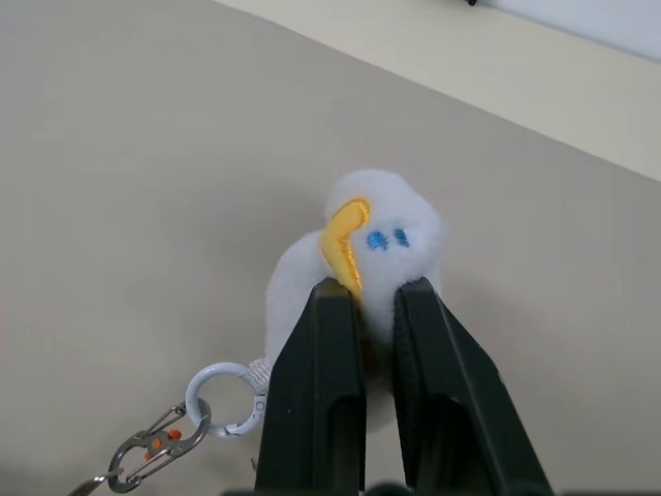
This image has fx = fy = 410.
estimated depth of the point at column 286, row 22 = 31.6 centimeters
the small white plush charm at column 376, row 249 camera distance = 8.1 centimeters
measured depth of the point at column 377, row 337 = 7.9 centimeters
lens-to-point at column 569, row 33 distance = 35.4 centimeters
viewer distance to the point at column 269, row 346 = 10.7 centimeters
